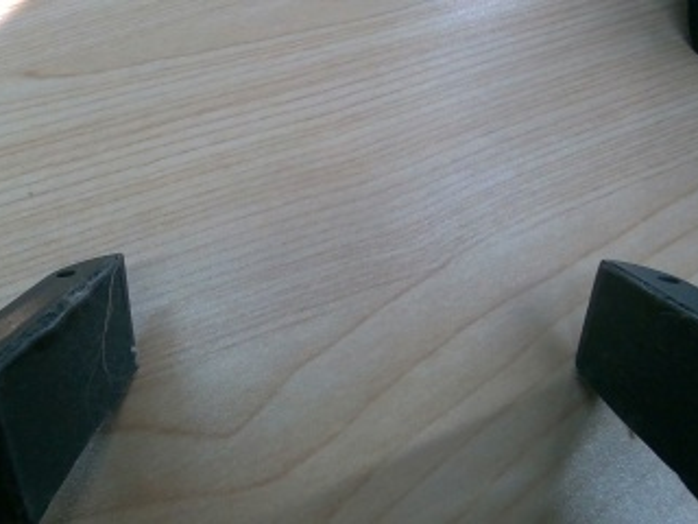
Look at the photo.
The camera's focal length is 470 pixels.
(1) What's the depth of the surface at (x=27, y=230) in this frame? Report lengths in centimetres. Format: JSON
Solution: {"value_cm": 10.2}
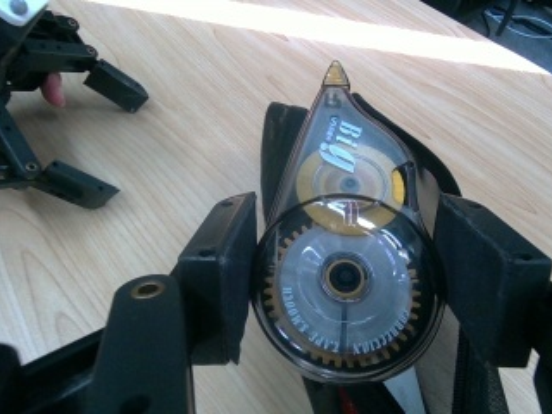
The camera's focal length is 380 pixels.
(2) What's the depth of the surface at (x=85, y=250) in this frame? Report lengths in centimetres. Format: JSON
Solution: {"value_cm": 23.4}
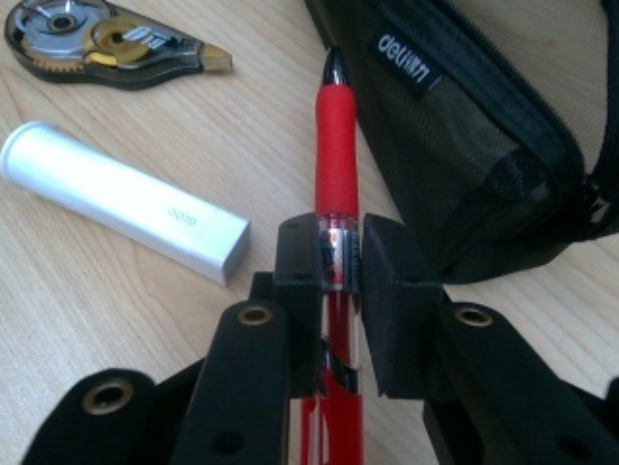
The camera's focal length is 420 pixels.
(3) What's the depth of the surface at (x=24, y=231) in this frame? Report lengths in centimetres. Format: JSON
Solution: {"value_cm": 15.2}
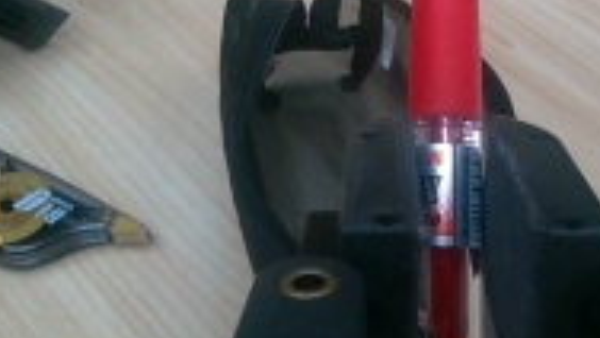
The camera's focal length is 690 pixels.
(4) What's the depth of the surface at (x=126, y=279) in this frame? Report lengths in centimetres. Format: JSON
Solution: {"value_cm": 26.5}
